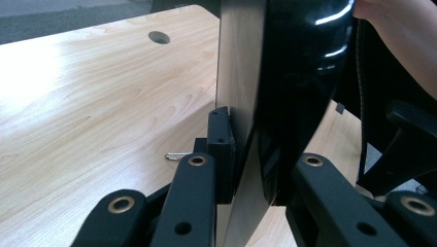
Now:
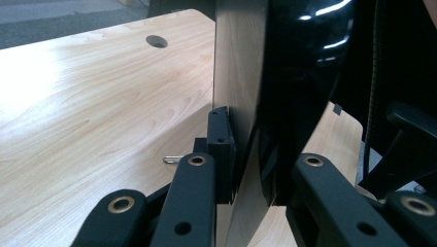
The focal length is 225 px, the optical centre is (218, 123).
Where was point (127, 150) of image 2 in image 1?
[128, 147]
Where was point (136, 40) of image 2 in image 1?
[138, 36]
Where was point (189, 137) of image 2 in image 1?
[190, 134]
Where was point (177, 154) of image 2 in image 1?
[178, 151]
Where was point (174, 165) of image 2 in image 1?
[176, 162]
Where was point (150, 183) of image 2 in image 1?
[151, 180]
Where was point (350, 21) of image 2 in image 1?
[349, 28]
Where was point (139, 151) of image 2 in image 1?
[140, 148]
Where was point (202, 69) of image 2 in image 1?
[204, 66]
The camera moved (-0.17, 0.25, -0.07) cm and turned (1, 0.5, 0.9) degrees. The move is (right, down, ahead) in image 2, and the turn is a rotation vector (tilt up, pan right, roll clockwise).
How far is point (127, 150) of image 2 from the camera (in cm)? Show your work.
Same point in image 1: (128, 147)
Lens distortion: small
With the camera's turn undone = (128, 147) rotated by (-1, -0.5, -0.9) degrees = (126, 153)
Disparity in y = 153 - 150 = 3 px, too small to triangulate
Estimated depth ≈ 31.3 cm
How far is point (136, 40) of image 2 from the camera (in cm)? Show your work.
Same point in image 1: (138, 36)
Lens distortion: small
With the camera's turn undone = (138, 36) rotated by (-1, -0.5, -0.9) degrees = (135, 41)
Disparity in x = 135 - 136 = -1 px, too small to triangulate
Estimated depth ≈ 48.4 cm
